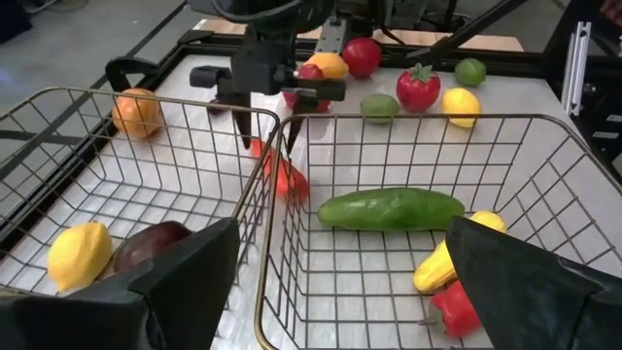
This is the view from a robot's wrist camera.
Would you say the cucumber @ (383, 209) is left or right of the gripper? right
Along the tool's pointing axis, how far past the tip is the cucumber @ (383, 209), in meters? about 0.211 m
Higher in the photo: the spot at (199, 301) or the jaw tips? the jaw tips
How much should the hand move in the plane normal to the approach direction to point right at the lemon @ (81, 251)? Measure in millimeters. left: 242 mm, down: 118 mm
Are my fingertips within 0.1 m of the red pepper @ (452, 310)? no
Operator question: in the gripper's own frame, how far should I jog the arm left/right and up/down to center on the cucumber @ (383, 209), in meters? right: 0.064 m, down: 0.092 m
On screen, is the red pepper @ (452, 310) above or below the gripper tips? below
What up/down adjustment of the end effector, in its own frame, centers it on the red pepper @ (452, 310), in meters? down: 0.152 m
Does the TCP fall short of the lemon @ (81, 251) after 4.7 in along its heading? yes
